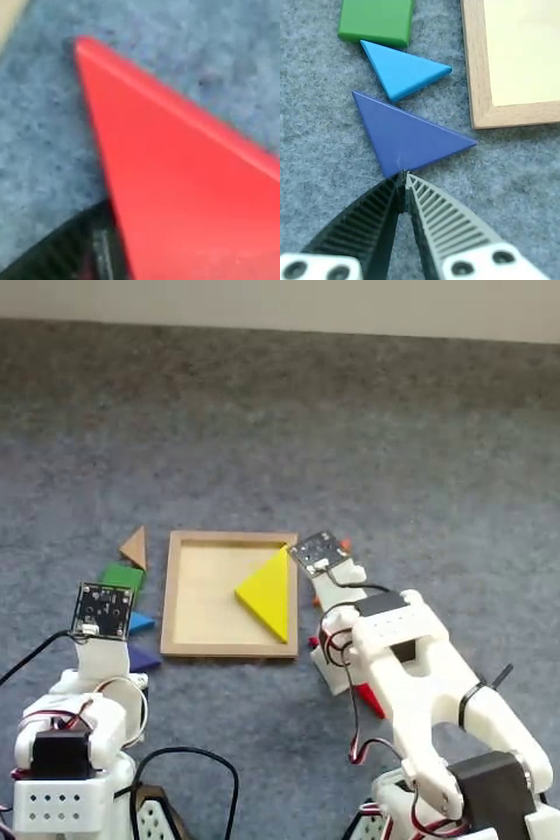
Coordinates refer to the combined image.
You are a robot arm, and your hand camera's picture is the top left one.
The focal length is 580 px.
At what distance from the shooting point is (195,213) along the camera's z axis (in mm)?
104

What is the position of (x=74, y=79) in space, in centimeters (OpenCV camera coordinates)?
(-1.2, -1.1, 10.6)

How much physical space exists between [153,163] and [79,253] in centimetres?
2.0

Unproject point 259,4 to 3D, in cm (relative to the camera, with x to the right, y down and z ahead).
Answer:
(2.1, -2.3, 9.8)

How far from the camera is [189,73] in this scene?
0.341ft

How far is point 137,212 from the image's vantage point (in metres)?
0.105

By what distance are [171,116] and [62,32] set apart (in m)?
0.025

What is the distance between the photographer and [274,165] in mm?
101

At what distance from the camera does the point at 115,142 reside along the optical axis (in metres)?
0.100

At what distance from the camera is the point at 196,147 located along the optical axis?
0.325ft

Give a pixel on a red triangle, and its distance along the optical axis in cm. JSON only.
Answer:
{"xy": [220, 235], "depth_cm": 10.6}

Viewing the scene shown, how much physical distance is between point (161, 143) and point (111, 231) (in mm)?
21

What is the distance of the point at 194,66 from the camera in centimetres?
10.3

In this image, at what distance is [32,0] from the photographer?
0.101 metres
